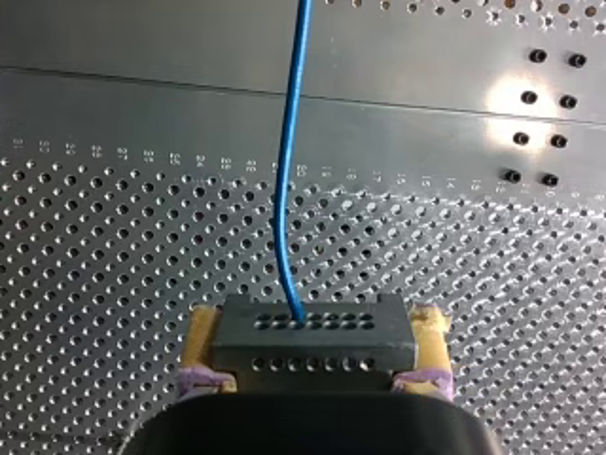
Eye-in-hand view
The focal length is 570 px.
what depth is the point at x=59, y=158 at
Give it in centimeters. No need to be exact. 45
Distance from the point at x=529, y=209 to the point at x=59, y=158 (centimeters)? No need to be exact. 37
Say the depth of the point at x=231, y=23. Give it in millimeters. 420
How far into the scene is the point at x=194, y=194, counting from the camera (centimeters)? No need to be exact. 46
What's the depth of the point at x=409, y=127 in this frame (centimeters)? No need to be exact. 44
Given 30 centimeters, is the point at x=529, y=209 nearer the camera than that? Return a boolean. false
